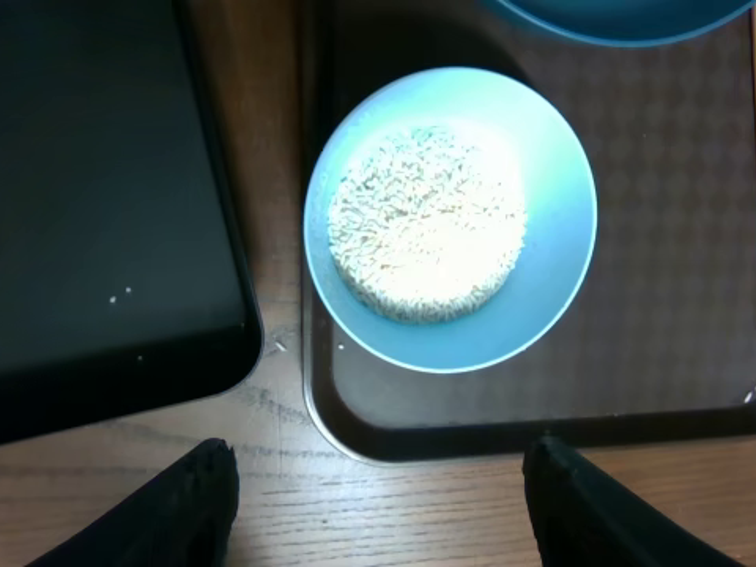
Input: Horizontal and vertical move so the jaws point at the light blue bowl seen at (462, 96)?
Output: 0.04 m right, then 0.05 m up.
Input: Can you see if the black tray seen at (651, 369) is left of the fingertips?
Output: No.
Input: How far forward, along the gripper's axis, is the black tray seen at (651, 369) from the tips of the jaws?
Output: 0.17 m.
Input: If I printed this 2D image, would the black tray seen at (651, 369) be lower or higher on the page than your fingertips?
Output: Higher.
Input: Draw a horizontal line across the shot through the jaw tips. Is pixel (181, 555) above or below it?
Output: Below.
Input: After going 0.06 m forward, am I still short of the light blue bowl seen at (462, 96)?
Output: Yes.
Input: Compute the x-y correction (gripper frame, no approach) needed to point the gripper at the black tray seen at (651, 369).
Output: 0.16 m right, then 0.10 m down.
